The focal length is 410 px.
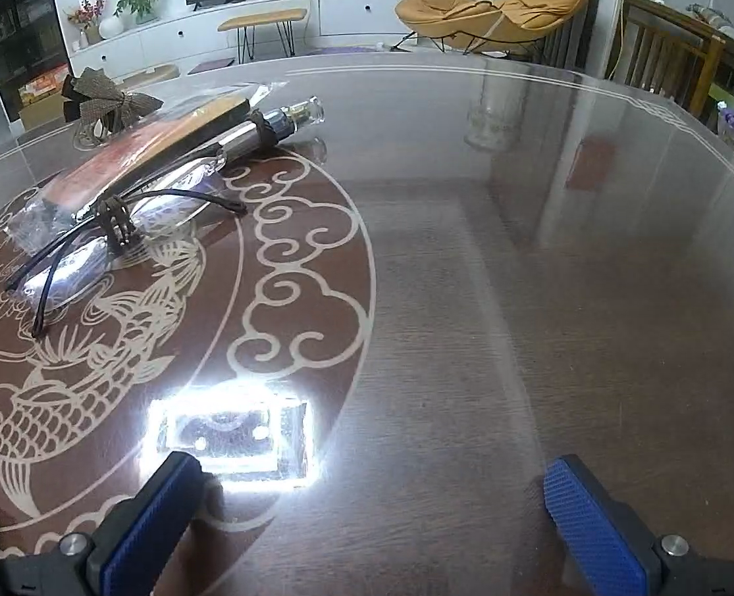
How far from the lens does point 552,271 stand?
16.5 cm

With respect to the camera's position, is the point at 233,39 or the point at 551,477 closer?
the point at 551,477

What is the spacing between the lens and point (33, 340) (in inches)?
5.61

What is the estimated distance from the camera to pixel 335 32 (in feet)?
7.335

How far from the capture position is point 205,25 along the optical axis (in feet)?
6.900

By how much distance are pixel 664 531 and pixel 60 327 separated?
0.253 meters

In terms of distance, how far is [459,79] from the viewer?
0.342m

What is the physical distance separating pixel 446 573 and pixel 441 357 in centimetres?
7.1

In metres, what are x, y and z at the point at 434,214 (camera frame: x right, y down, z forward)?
(0.032, -0.040, 0.190)

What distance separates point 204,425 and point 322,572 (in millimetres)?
60

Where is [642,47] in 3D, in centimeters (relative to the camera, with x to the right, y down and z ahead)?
(137.5, -132.9, 141.4)

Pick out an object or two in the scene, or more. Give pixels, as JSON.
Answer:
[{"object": "glass table", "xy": [563, 297]}]

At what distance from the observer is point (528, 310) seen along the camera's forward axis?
0.492 feet

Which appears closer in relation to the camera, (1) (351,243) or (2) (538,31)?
(1) (351,243)

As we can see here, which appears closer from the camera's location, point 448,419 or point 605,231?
point 448,419

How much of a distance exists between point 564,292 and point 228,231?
0.504 ft

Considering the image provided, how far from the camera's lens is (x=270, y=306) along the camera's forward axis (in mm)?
152

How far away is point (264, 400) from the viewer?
0.125m
